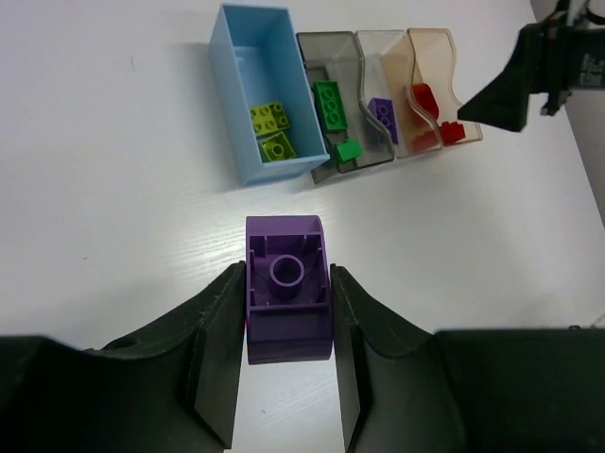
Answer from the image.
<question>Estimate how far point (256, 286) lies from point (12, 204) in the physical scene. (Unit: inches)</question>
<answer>11.5 inches.</answer>
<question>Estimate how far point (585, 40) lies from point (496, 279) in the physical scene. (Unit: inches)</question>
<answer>13.2 inches.</answer>
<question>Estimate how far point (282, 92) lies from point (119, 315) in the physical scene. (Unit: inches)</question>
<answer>11.4 inches.</answer>
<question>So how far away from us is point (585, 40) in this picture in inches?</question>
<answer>13.2 inches.</answer>
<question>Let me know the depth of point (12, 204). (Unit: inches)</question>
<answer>12.4 inches.</answer>
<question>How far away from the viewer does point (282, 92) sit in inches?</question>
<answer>16.6 inches.</answer>
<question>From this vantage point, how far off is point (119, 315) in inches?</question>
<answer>13.2 inches.</answer>
